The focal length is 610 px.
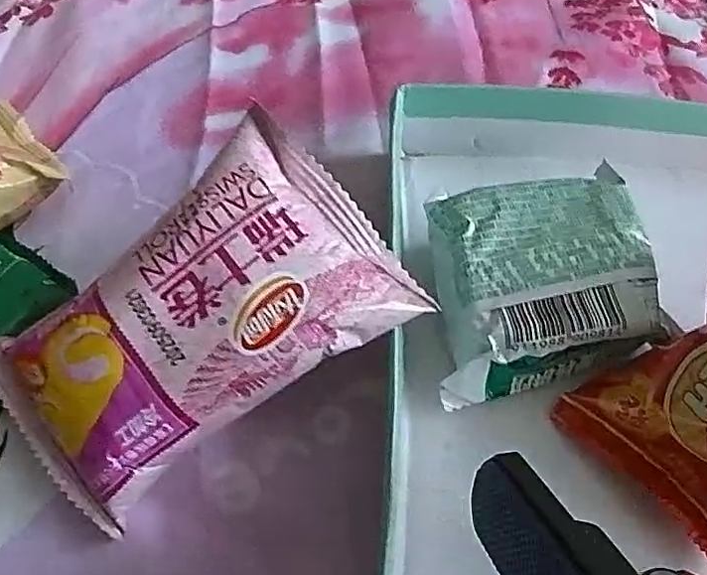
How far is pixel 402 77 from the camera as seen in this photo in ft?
0.750

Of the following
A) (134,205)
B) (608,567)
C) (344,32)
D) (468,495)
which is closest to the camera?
(608,567)

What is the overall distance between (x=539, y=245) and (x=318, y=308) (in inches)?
2.55

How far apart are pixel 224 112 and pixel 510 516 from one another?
178mm

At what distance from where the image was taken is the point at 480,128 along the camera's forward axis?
0.647ft

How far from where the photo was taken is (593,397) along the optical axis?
15.2 cm

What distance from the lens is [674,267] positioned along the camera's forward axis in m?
0.184

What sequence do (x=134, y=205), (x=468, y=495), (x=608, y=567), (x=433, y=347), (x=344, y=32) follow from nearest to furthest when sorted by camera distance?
1. (x=608, y=567)
2. (x=468, y=495)
3. (x=433, y=347)
4. (x=134, y=205)
5. (x=344, y=32)

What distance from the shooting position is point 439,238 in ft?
0.550

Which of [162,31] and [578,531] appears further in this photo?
[162,31]

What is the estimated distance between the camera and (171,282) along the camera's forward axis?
0.128 m

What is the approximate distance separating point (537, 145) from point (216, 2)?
0.539 feet

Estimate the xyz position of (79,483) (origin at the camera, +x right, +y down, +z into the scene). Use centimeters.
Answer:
(-6.8, 5.1, 13.9)

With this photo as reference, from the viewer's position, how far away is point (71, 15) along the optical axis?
10.15 inches

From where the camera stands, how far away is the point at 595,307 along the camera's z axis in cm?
14.7

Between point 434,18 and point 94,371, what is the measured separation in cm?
20.6

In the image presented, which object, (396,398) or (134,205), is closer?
(396,398)

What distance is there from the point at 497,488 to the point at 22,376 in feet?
0.362

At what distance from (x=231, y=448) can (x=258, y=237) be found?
0.061 meters

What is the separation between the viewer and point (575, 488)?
149mm

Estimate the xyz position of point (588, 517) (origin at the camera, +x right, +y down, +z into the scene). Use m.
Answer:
(0.064, 0.059, 0.145)

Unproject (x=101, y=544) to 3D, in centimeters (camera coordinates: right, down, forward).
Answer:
(-6.3, 6.9, 14.1)

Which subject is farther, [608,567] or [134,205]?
[134,205]
